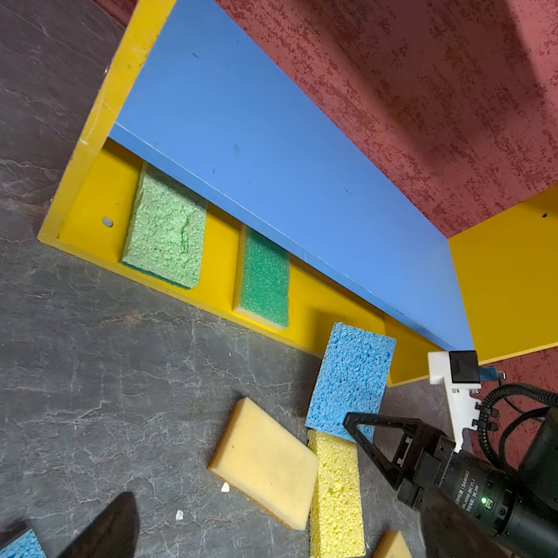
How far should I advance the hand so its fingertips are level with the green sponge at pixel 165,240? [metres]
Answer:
approximately 0.262 m
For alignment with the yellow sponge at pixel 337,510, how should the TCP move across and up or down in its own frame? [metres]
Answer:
0.067 m right; 0.276 m down
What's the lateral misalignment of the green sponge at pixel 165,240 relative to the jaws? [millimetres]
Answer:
104 mm left
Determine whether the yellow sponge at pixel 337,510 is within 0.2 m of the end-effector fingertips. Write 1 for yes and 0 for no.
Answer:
0
